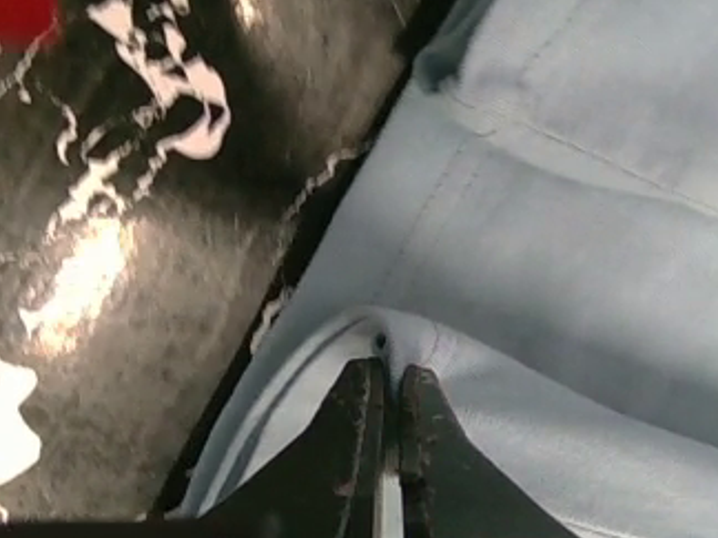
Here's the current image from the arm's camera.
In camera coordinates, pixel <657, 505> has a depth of 22 centimeters.
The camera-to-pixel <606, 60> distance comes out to 17 centimeters.
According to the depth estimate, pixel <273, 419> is 19 centimeters from the camera.
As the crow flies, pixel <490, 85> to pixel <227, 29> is 5 centimeters.
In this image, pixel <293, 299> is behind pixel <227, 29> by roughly 3 centimeters.
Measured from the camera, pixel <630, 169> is 19 centimeters away.
